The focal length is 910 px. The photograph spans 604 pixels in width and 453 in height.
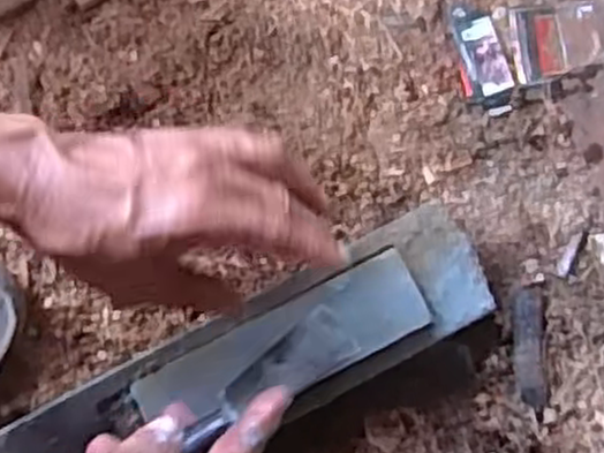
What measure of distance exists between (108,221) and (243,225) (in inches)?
2.49

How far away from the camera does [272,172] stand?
47.4 cm

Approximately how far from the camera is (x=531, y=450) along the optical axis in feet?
1.856

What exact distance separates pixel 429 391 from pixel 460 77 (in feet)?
0.657

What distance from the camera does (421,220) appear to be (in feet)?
1.803

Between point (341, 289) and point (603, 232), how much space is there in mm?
176

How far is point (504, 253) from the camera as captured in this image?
582mm

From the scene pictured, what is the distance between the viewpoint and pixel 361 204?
58.6 centimetres

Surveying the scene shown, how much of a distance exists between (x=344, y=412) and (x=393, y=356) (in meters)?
0.057

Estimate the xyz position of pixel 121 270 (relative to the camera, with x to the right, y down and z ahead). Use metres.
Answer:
(-0.091, 0.021, 0.470)

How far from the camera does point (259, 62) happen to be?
59.3 cm

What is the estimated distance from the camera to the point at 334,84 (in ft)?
1.928

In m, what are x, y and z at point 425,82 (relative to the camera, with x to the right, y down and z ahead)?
(0.081, -0.094, 0.578)

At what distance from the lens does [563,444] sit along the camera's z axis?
0.565 m

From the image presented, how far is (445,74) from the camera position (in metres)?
0.577

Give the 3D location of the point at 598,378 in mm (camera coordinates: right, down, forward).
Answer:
(186, 94, 570)
